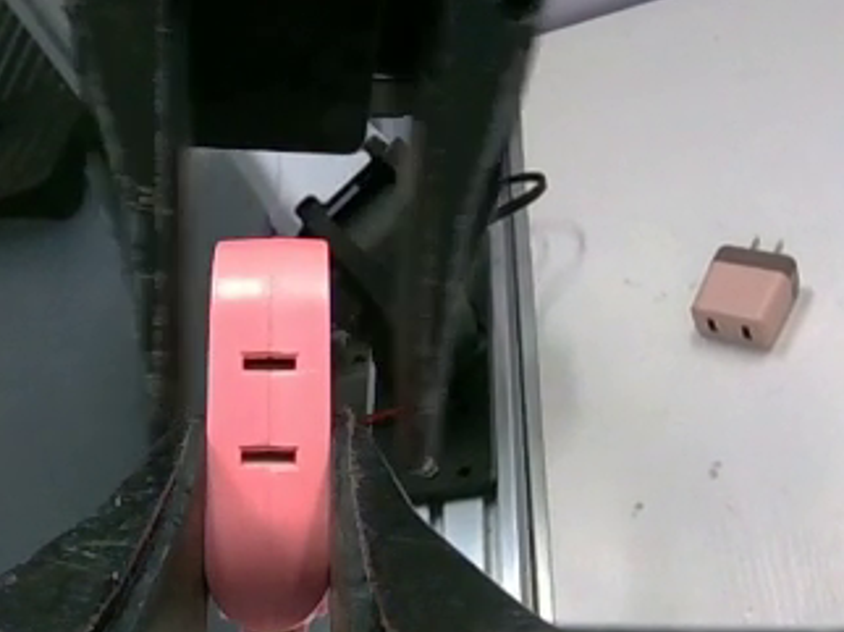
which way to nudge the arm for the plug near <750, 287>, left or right Right.
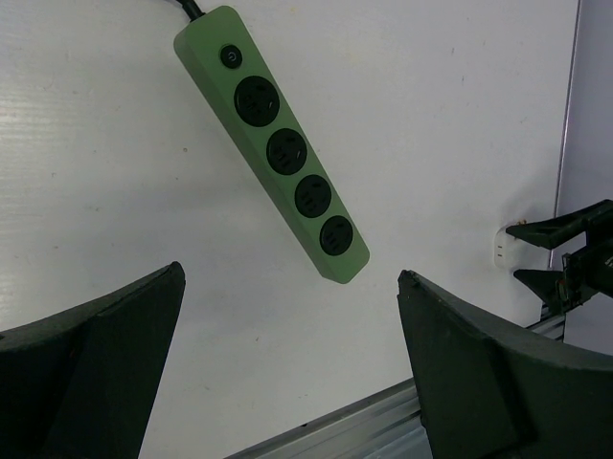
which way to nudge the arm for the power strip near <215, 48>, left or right Left.
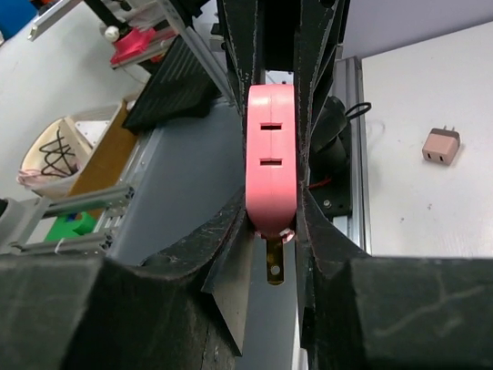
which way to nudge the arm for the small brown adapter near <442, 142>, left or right Right.
